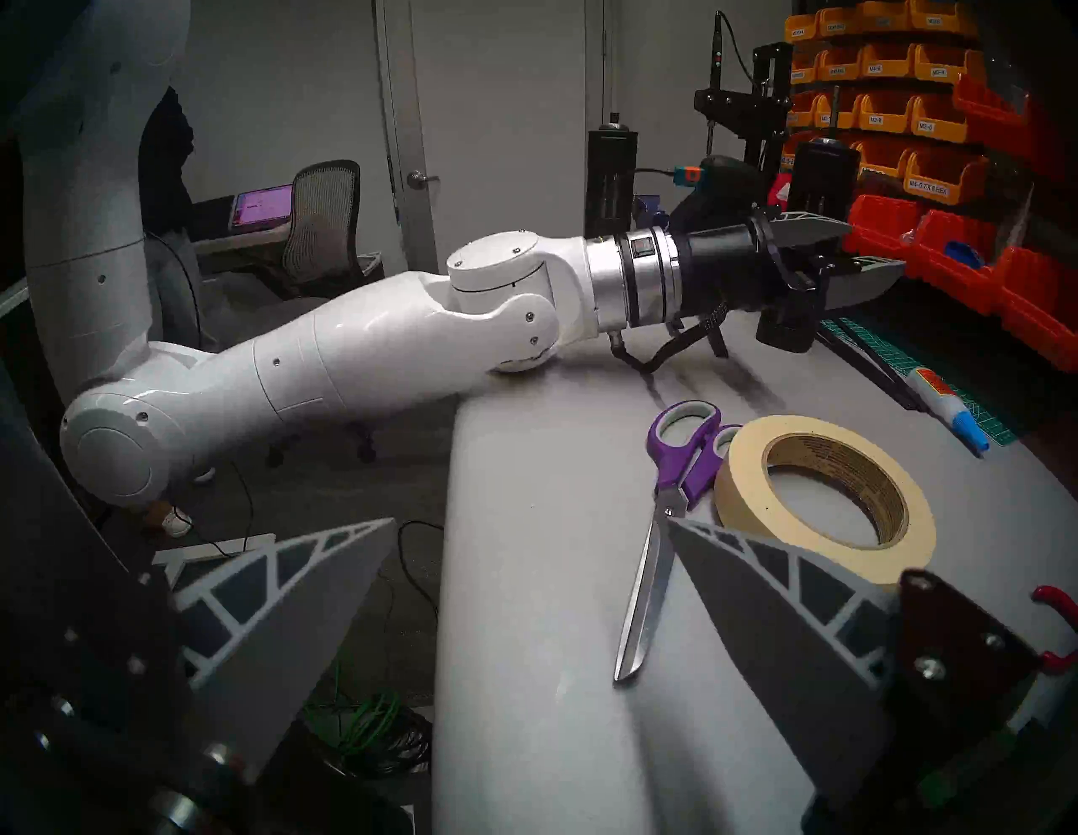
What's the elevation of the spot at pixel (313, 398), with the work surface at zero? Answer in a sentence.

Relative to the work surface, the height of the spot at pixel (313, 398) is 3.4 cm.

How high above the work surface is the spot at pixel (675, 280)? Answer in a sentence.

The spot at pixel (675, 280) is 9.2 cm above the work surface.

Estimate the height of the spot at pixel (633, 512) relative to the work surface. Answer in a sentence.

Measured up from the work surface, the spot at pixel (633, 512) is at 0.0 cm.

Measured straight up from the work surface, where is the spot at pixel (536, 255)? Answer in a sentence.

Measured up from the work surface, the spot at pixel (536, 255) is at 10.7 cm.

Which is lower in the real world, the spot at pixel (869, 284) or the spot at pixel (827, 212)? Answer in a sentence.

The one that's lower is the spot at pixel (869, 284).

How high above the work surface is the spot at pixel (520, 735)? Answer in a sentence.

The spot at pixel (520, 735) is 0.0 cm above the work surface.

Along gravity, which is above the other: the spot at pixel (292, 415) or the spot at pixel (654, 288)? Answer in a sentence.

Of the spot at pixel (292, 415) and the spot at pixel (654, 288), the spot at pixel (654, 288) is higher.

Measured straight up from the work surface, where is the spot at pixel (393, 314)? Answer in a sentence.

Measured up from the work surface, the spot at pixel (393, 314) is at 8.1 cm.

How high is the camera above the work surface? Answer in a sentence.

The lens's height over the work surface is 17.1 cm.

